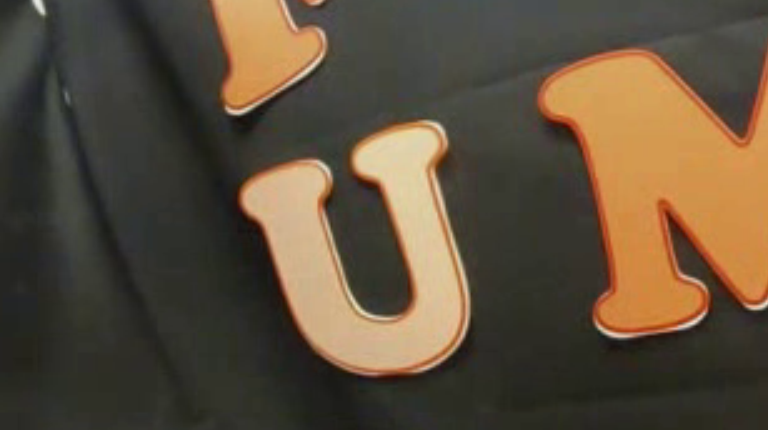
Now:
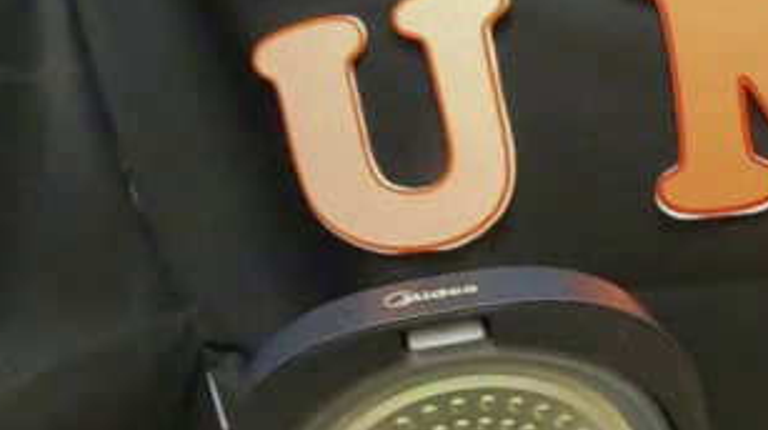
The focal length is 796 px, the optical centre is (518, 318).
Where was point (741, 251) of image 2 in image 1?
[680, 362]
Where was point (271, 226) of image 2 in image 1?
[274, 349]
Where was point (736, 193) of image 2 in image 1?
[667, 312]
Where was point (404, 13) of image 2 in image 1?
[360, 157]
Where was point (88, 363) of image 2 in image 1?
out of view
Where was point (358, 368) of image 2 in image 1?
out of view
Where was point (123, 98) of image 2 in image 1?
[135, 232]
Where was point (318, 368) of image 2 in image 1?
out of view
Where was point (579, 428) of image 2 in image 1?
out of view
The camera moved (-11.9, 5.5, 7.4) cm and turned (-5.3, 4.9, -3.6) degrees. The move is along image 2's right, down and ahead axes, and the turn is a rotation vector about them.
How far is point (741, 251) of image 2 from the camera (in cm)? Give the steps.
Same point in image 1: (680, 362)
Lens distortion: too large to triangulate
Estimated depth: about 73.6 cm
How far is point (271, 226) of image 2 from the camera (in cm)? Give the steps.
Same point in image 1: (274, 349)
Lens distortion: too large to triangulate
Estimated depth: about 94.8 cm
